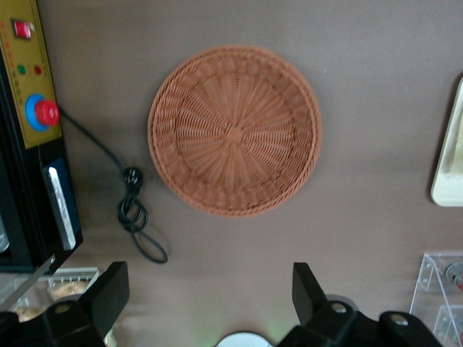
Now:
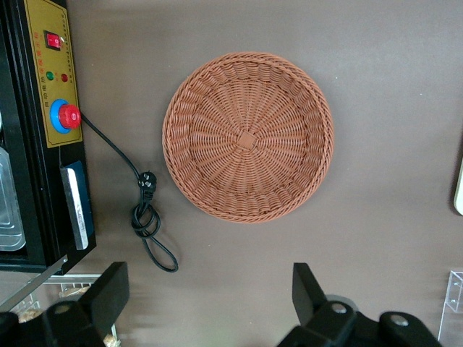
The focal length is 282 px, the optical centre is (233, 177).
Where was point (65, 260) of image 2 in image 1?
[53, 259]
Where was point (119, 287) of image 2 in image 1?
on the gripper
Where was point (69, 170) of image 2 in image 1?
[50, 169]
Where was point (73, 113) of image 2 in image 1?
[50, 110]
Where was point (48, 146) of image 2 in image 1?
[26, 146]
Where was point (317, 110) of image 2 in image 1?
[305, 105]
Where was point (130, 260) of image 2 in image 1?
[119, 254]
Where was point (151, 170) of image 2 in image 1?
[136, 165]
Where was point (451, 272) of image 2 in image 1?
[425, 255]
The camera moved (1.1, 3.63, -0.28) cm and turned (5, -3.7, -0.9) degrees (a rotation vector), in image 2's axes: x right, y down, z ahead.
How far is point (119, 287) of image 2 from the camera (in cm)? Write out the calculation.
In image 1: it moves with the camera, so can't triangulate
Estimated depth ≈ 13.7 cm
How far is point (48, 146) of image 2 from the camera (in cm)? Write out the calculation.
In image 1: (26, 146)
Lens distortion: small
Without the rotation = (26, 146) rotated by (-5, 3.7, 0.9) degrees = (54, 169)
Parallax in y = 169 - 146 = 23 px
Pixels from centre = 169 - 177 = -8 px
Depth = (focal length × move down - pixels from centre × move ahead) / parallax = (282 × 3.63 - (-8) × (-0.28)) / 23 = (1023.66 - 2.24) / 23 = 1021.42 / 23 = 44.4 cm
